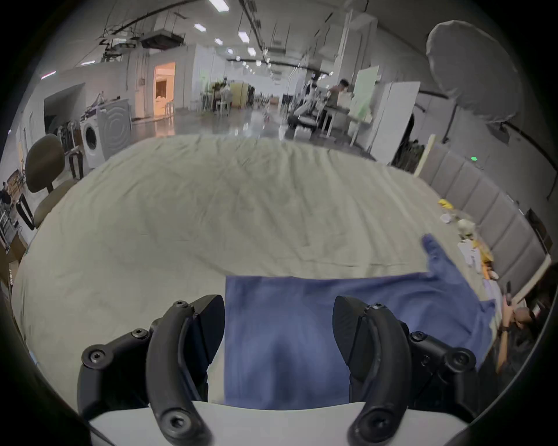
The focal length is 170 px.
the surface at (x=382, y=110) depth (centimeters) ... 242.9
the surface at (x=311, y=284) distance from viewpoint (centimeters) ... 23.1
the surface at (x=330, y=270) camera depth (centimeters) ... 25.7
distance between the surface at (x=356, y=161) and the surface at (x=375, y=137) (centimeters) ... 300.5
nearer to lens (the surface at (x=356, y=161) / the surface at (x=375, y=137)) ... surface at (x=356, y=161)
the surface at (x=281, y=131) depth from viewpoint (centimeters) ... 339.7
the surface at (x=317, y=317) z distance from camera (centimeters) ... 19.4
